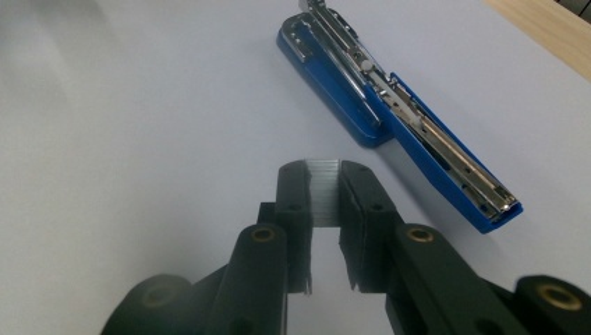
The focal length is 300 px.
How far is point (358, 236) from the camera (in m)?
0.074
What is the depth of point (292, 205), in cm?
7.5
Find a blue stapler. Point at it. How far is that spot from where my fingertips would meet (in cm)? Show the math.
Where the fingertips would meet: at (319, 184), depth ~ 11.2 cm
Blue stapler: at (381, 110), depth ~ 19.7 cm
Forward = object depth - fingertip depth = 19.7 - 11.2 = 8.5 cm
Right of the fingertips ~ 4.7 cm
Down from the fingertips ~ -4.3 cm
Total distance = sqrt(forward**2 + right**2 + down**2) = sqrt(8.5**2 + 4.7**2 + (-4.3)**2) = 10.6 cm
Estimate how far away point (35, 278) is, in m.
0.172
